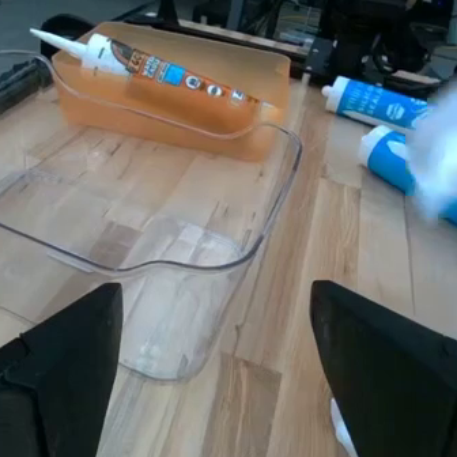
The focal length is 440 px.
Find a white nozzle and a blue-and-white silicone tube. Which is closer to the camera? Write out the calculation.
White nozzle: at (75, 48), depth ≈ 47.8 cm
Blue-and-white silicone tube: at (359, 101), depth ≈ 59.9 cm
Comparison: 47.8 < 59.9
Closer: white nozzle
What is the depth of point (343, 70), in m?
0.70
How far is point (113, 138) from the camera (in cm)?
49.9
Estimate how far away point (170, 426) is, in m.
0.25
